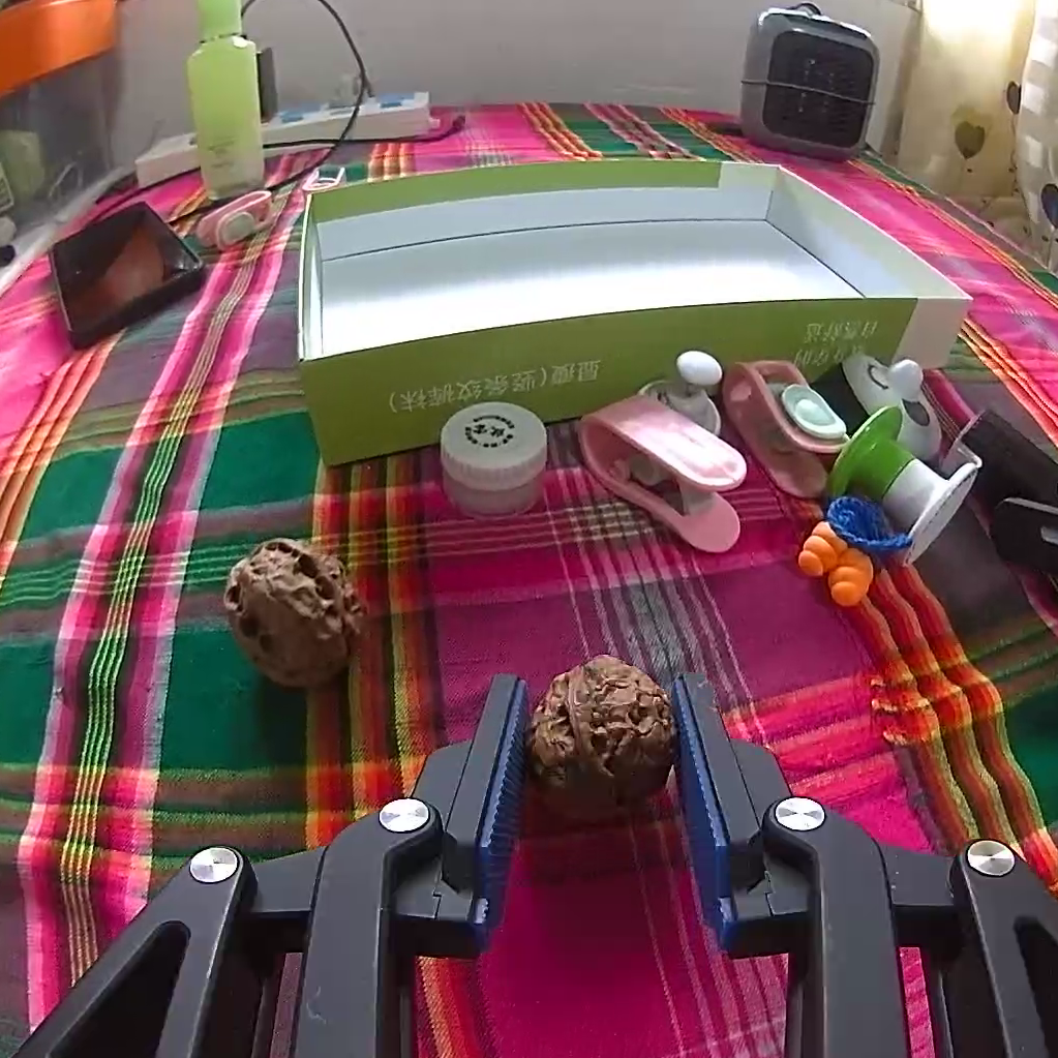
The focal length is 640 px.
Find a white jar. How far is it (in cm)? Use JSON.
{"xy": [492, 455], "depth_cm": 15.1}
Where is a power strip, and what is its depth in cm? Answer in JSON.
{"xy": [388, 120], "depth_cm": 39.9}
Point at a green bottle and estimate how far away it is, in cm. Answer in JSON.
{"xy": [227, 88], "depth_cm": 27.7}
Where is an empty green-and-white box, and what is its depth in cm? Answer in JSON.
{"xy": [599, 284], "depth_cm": 24.3}
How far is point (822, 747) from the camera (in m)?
0.126
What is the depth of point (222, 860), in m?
0.063
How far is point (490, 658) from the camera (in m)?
0.135
